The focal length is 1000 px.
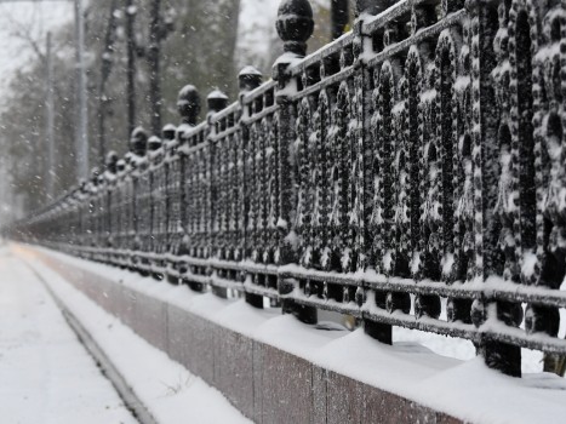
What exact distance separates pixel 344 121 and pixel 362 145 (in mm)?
397

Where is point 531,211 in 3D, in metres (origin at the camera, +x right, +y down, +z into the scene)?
(0.78, 0.00, 3.14)

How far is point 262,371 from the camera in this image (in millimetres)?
5649

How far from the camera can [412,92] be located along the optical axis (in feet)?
13.3

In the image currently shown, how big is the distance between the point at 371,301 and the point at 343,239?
52 cm

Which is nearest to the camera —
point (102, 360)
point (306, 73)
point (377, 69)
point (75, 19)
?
point (377, 69)

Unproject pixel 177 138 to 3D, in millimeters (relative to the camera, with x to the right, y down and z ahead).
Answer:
(-1046, -728, 9971)

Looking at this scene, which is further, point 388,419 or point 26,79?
point 26,79

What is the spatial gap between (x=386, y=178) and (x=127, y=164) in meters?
11.3

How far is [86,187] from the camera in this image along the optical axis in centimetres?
2359

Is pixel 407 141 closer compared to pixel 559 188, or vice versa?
pixel 559 188

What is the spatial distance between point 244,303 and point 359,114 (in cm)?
268

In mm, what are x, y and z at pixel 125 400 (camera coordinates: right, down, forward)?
(-1225, 1466, 7822)

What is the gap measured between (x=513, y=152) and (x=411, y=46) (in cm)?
96

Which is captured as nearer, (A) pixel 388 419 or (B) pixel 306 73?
(A) pixel 388 419

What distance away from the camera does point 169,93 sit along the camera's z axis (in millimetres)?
31275

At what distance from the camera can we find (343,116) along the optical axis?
496 cm

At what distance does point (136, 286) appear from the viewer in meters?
11.5

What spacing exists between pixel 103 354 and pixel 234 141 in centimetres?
426

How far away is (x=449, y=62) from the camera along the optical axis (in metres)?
3.71

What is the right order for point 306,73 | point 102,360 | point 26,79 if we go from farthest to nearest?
point 26,79
point 102,360
point 306,73

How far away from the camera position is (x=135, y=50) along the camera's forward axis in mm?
18487

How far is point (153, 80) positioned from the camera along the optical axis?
1613 centimetres
